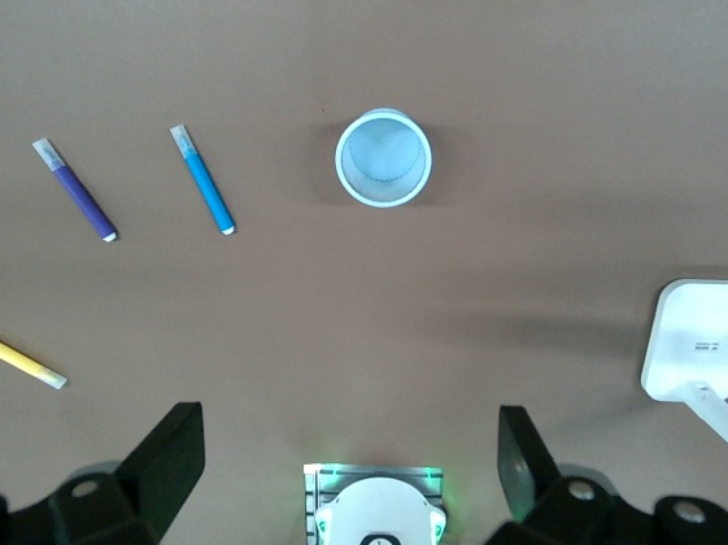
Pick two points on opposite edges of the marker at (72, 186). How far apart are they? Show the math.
Physical size ≈ 13.5 cm
Edges: (38, 140), (113, 239)
Size in the image = √((113 - 38)² + (239 - 140)²) = 124 px
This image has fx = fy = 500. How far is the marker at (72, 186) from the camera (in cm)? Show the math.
Depth = focal length × physical size / size in the image = 500 × 13.5 / 124 = 54.4 cm
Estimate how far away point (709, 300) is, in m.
0.60
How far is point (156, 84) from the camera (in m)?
0.54
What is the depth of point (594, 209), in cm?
58.3
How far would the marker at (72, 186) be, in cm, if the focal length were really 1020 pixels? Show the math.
Depth = focal length × physical size / size in the image = 1020 × 13.5 / 124 = 111.0 cm
